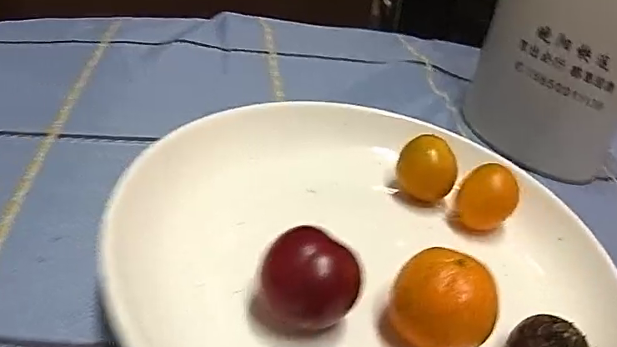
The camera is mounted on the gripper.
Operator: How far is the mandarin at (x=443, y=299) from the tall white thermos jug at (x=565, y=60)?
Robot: 25.4cm
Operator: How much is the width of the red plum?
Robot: 3.8cm
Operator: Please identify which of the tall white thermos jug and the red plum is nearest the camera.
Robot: The red plum
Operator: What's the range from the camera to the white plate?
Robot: 25.2cm
